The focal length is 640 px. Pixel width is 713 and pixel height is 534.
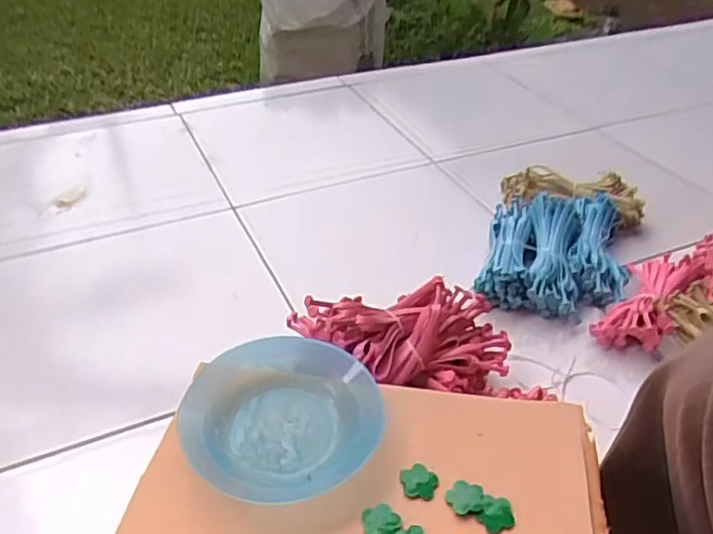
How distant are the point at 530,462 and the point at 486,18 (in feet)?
5.56

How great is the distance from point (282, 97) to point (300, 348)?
1.08 m

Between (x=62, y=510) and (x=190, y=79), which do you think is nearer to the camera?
(x=62, y=510)

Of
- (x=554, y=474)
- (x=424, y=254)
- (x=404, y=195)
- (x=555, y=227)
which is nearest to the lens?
(x=554, y=474)

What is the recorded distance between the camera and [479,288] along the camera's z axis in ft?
2.79

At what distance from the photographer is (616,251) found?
0.94m

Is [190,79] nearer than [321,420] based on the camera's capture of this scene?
No

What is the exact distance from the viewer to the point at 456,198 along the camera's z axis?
128.5 centimetres

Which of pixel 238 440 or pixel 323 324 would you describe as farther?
pixel 323 324

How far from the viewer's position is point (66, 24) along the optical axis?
2.30 m

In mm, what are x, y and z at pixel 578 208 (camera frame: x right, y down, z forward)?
(330, -87, 952)

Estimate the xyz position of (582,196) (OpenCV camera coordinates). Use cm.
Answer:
(34.5, -10.7, 97.8)

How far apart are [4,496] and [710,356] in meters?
0.68

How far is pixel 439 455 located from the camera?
1.355ft

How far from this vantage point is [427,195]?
1.24 metres

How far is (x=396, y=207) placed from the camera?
49.14 inches

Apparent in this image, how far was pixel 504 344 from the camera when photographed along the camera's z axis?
2.454 feet

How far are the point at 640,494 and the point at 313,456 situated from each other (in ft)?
0.73

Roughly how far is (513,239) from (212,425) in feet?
1.95

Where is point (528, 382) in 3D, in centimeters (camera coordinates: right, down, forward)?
(20.9, 14.0, 78.1)

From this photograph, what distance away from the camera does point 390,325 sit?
2.378 feet

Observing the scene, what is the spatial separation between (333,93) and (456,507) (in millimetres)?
1197

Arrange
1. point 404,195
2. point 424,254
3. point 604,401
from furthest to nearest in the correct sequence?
point 424,254 → point 404,195 → point 604,401
